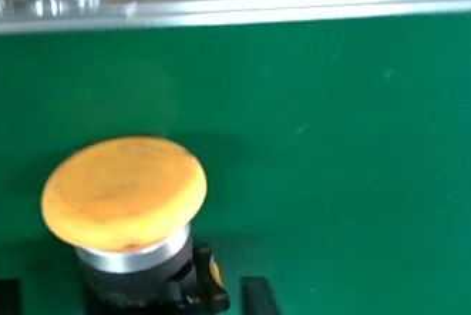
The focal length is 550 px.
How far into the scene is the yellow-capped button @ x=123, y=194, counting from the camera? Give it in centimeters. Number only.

13

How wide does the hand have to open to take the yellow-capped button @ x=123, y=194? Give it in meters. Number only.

0.04

